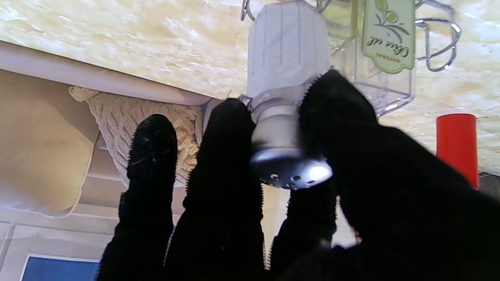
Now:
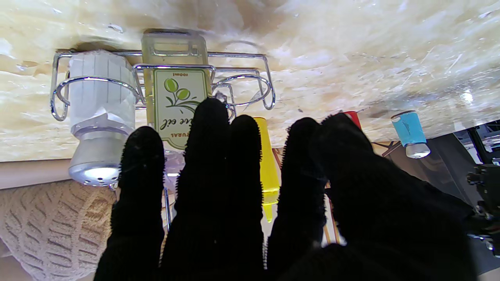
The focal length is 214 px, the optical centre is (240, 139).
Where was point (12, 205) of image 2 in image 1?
[113, 108]
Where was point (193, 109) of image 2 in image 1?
[399, 35]
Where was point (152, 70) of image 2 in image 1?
out of view
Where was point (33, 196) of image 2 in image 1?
[130, 106]
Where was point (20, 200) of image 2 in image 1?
[120, 106]
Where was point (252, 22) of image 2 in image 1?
out of view
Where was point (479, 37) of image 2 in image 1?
out of view
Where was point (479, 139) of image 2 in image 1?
out of view
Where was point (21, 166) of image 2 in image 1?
[124, 77]
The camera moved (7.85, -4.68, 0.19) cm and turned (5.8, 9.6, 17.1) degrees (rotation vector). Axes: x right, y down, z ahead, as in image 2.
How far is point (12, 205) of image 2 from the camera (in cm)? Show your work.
Same point in image 1: (113, 108)
Lens distortion: too large to triangulate
Estimated depth ~ 32.7 cm
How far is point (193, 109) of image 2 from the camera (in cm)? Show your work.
Same point in image 1: (399, 35)
Lens distortion: small
Corrected for the turn = (399, 35) rotated by (-5.8, -9.6, -17.1) degrees = (315, 37)
Disparity in x = 315 - 193 = 122 px
Pixels from centre = 315 - 240 = 75 px
Depth = (focal length * move right - pixels from centre * move ahead) / disparity = (214 * 7.85 - 75 * 0.19) / 122 = (1679.9 - 14.25) / 122 = 1665.65 / 122 = 13.7 cm
